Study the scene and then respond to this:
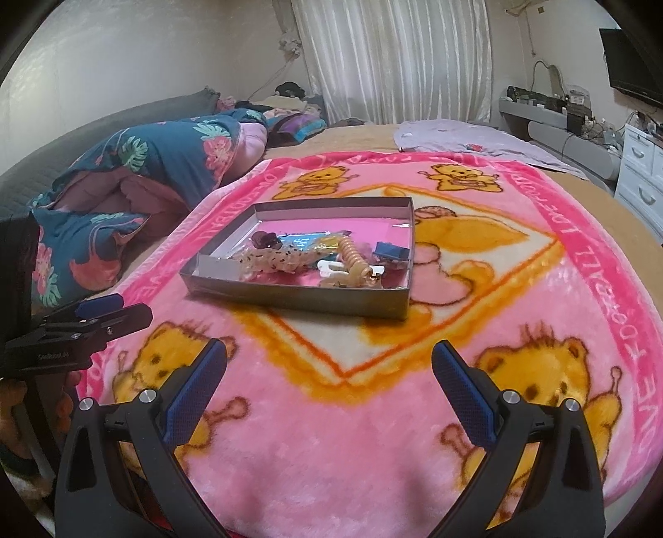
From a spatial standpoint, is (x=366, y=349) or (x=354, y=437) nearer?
(x=354, y=437)

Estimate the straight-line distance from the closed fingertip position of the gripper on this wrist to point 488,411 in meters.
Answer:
0.085

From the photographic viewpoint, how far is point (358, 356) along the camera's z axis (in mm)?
217

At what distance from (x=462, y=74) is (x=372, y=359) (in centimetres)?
301.0

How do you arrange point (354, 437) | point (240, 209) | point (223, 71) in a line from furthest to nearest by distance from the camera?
point (223, 71) → point (240, 209) → point (354, 437)

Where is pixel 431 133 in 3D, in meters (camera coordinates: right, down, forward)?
(0.498, -0.674, 1.028)

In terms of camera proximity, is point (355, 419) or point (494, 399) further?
point (355, 419)

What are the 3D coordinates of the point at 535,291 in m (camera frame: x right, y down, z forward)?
(0.248, 0.023, 0.230)

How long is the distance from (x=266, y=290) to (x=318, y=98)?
2.747 m

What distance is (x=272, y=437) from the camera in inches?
6.45

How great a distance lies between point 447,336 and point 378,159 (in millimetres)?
639

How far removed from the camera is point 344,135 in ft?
4.088

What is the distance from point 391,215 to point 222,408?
14.49 inches

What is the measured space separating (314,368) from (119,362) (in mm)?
271

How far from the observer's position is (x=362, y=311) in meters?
0.249

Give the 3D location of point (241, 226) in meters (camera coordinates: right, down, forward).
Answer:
(-0.163, -0.085, 0.450)

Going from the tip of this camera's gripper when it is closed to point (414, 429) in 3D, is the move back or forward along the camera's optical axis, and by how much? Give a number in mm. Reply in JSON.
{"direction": "forward", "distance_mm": 24}

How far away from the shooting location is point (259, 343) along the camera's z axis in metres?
0.242

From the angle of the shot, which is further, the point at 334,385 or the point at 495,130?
the point at 495,130

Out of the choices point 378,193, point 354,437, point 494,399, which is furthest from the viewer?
point 378,193

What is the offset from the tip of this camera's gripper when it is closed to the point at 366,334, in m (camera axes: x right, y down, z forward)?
(0.035, 0.023, 0.108)

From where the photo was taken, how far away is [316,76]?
2168 mm

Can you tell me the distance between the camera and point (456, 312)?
23.7cm

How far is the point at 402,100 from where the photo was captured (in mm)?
2150

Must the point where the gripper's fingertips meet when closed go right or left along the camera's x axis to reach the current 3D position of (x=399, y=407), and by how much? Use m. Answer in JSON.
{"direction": "right", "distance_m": 0.053}

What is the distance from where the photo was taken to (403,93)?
2097 mm

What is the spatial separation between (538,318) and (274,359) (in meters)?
0.276
